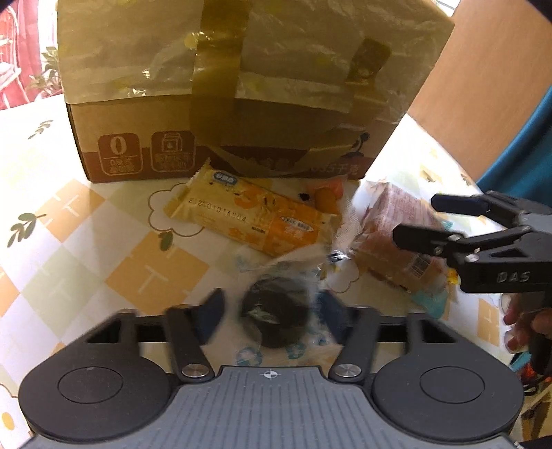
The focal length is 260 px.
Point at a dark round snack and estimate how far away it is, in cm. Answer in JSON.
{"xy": [275, 306], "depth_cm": 13.3}
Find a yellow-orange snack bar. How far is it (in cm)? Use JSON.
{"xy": [250, 214], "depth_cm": 17.3}
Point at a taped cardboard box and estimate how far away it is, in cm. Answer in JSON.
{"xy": [263, 88], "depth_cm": 15.2}
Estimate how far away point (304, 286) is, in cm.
14.3
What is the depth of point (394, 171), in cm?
32.5
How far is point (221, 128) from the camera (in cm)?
17.3
